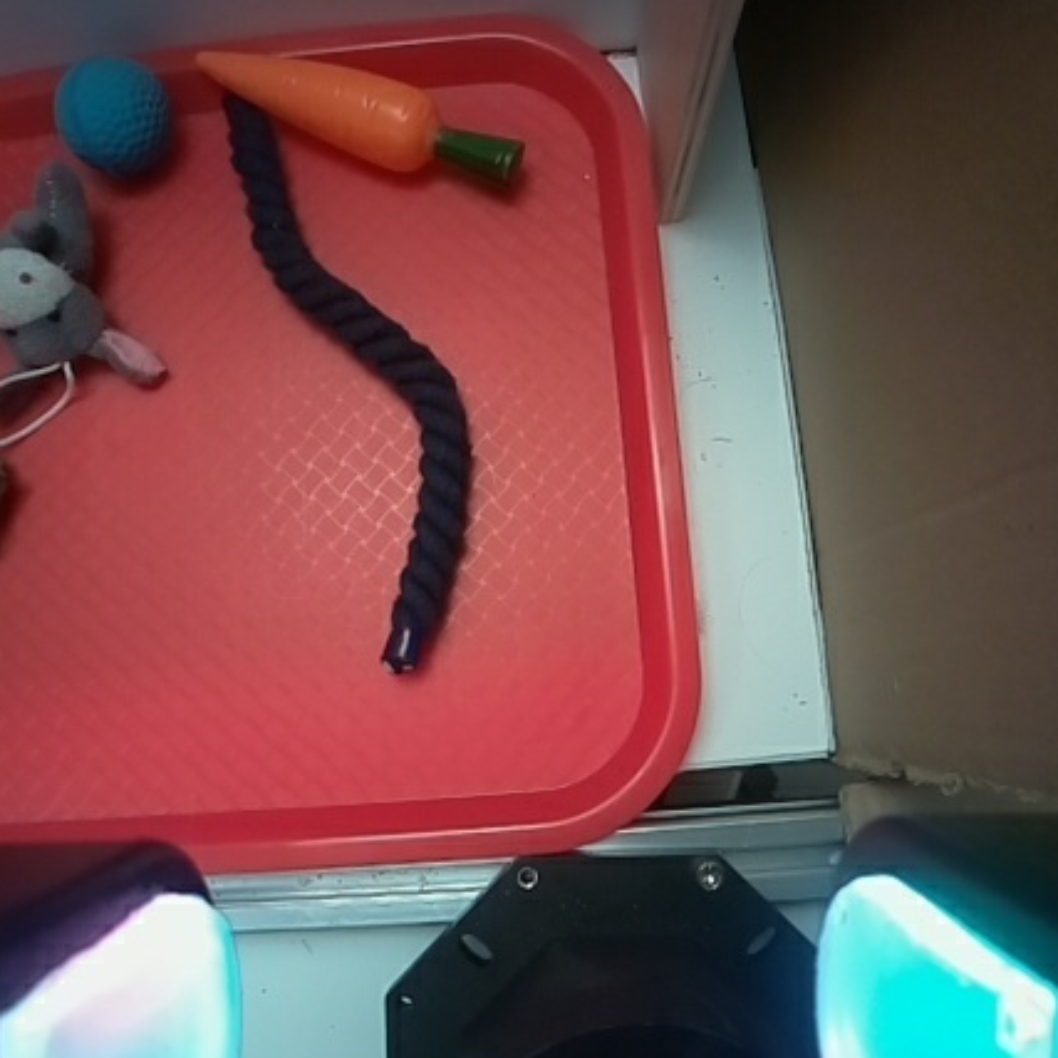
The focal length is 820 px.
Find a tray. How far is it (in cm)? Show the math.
Location: (152, 667)
Edges: (183, 54), (229, 870)
Size in pixels = √((229 - 183)² + (870 - 54)²) = 817 px
Actual size ≈ 30.7 cm
Distance from the camera = focal length · actual size / size in pixels = 820 · 30.7 / 817 = 30.8 cm
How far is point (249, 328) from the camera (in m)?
0.307
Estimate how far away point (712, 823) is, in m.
0.295
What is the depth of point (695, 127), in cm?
25.9
